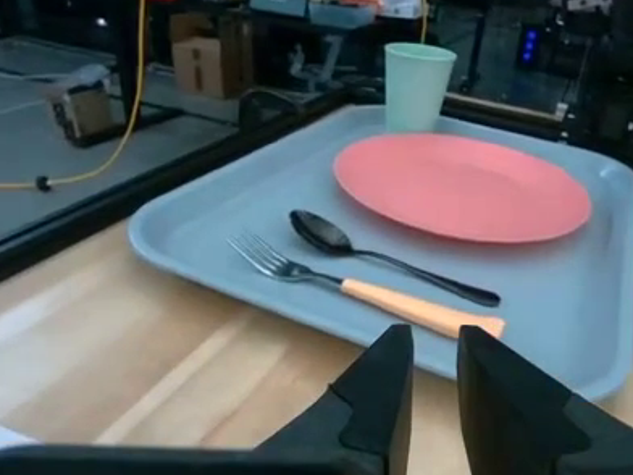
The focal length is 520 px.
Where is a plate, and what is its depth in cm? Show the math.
Location: (469, 189)
Edges: (334, 162), (589, 214)
Size in the image = sqrt((589 - 334)^2 + (214 - 162)^2) = 260 px
Physical size ≈ 24.6 cm
Distance = focal length * physical size / size in the image = 520 * 24.6 / 260 = 49.2 cm
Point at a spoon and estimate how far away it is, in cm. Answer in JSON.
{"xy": [310, 226], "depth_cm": 42.0}
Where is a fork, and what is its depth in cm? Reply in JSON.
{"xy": [419, 311], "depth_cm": 35.4}
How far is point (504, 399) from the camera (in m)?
0.07
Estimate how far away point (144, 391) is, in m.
0.29
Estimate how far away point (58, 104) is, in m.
2.75
